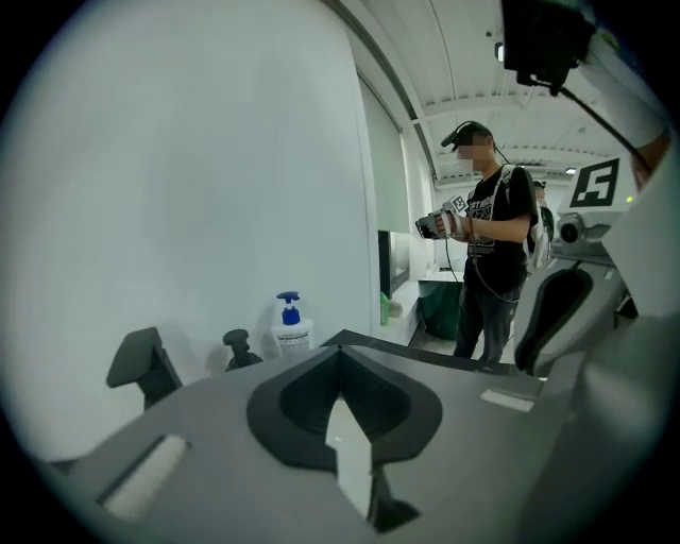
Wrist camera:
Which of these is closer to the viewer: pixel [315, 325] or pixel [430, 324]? pixel [315, 325]
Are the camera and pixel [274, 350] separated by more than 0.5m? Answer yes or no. no
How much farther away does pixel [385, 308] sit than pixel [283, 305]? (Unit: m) 0.675
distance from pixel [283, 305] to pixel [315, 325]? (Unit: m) 0.110
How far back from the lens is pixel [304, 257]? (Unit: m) 0.347
